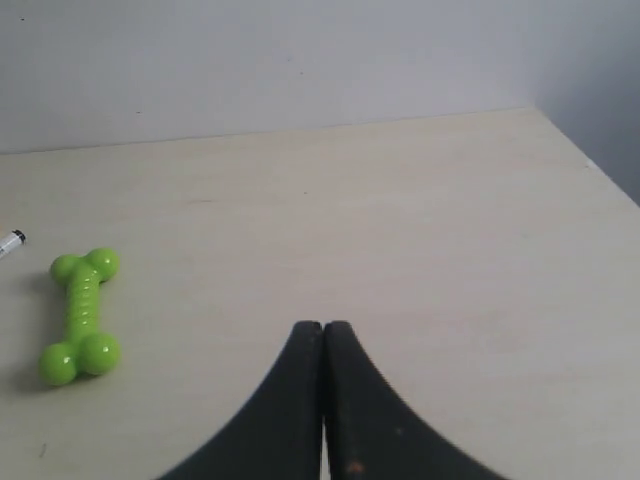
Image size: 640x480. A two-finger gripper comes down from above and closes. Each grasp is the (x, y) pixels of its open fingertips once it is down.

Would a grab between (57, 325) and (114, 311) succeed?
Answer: Yes

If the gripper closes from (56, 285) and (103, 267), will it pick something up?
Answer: No

